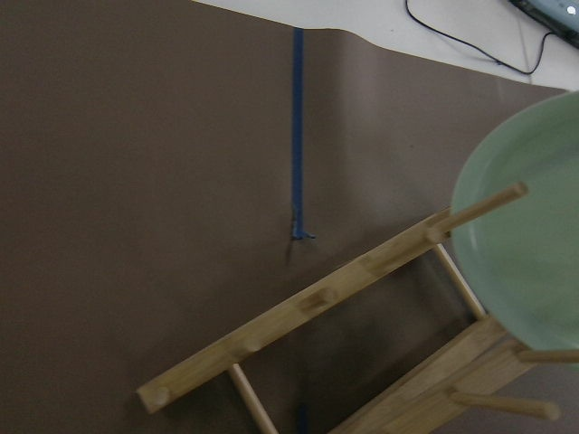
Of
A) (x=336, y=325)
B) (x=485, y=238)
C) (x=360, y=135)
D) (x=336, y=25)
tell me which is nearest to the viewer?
(x=485, y=238)

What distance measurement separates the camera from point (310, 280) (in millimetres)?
355

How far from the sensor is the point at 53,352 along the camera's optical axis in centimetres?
29.2

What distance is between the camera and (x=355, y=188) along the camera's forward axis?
1.291 feet

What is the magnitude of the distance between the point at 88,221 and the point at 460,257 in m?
0.275

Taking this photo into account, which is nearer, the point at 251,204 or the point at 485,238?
the point at 485,238

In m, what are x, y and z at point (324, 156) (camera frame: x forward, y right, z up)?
(0.395, 0.032, 0.059)

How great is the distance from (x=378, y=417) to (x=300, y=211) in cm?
17.5

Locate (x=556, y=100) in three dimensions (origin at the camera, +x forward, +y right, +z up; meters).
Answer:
(0.251, 0.160, 0.071)

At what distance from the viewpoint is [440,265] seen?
0.393 m

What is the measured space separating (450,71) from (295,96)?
191 millimetres

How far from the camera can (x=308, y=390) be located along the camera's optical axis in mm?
328

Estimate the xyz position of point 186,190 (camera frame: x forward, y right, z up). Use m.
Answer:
(0.350, -0.086, 0.024)

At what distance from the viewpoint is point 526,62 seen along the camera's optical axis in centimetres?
67.1

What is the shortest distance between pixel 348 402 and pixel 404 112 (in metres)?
0.285

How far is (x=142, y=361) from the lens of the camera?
304 millimetres

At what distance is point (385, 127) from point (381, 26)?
0.262 meters

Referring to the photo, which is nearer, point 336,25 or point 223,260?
point 223,260

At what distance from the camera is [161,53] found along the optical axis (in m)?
0.381

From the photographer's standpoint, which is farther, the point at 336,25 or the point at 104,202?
the point at 336,25

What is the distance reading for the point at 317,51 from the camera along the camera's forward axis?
1.396ft

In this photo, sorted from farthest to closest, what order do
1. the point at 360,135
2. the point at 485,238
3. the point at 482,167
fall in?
the point at 360,135
the point at 485,238
the point at 482,167

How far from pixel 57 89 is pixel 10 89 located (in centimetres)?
3.4
